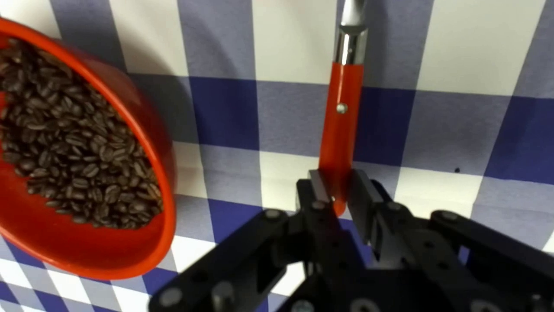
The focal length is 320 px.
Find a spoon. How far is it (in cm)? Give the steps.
Pixel: (344, 100)
Edge pixels: (326, 105), (359, 109)
Size in the image = √((359 - 326)² + (109 - 105)²) = 33 px
Actual size ≈ 1.6 cm
Distance from the camera = focal length · actual size / size in the image = 320 · 1.6 / 33 = 15.5 cm
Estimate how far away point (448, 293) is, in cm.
7.7
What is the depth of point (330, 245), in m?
0.097
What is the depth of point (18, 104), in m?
0.210
